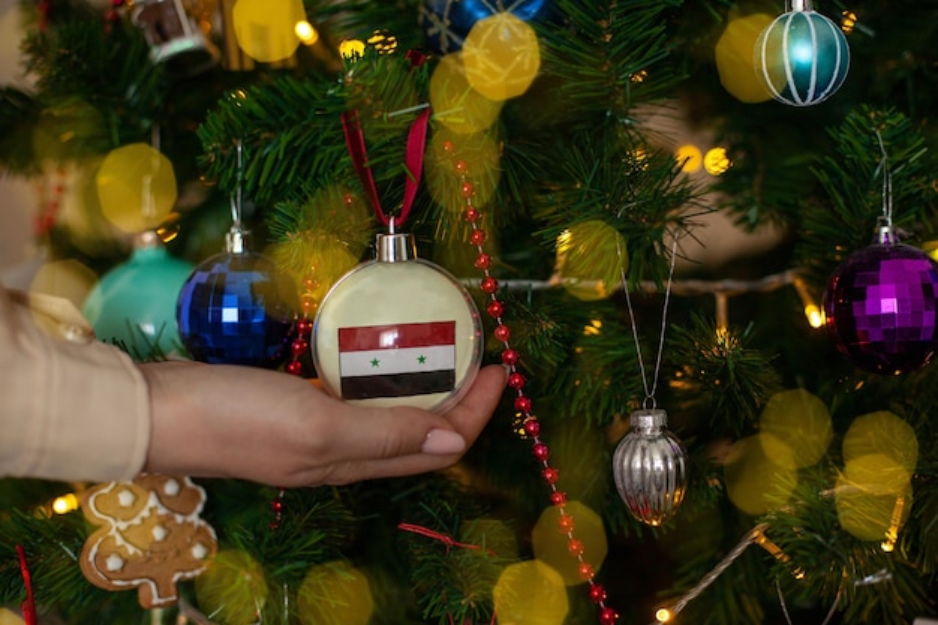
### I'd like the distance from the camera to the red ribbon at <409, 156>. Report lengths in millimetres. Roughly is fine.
666 millimetres

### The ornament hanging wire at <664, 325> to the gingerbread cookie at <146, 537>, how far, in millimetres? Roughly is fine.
280 millimetres

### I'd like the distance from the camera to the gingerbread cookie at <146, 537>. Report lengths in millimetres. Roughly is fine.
726 millimetres

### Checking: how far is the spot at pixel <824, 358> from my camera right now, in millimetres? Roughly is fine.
847 millimetres

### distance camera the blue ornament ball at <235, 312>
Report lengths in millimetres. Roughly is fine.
686 millimetres

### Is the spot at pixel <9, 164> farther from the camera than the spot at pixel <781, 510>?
Yes

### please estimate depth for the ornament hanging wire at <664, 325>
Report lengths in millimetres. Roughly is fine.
706 millimetres

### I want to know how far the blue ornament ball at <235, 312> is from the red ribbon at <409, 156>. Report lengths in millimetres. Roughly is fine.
112 millimetres

